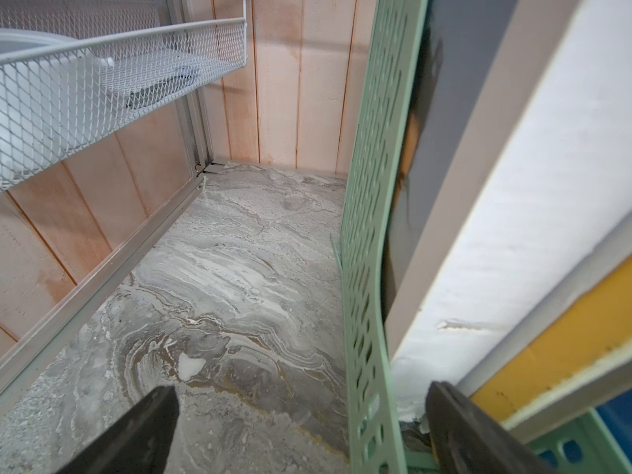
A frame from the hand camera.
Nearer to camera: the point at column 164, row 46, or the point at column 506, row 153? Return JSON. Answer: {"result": "point at column 506, row 153"}
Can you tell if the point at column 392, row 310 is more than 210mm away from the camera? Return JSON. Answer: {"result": false}
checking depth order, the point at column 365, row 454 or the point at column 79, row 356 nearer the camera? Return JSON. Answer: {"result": "point at column 365, row 454"}
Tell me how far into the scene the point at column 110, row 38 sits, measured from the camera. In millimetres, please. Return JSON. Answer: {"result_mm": 153}
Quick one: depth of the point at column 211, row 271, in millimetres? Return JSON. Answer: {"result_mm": 260}
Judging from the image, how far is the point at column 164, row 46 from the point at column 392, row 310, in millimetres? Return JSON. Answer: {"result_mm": 247}
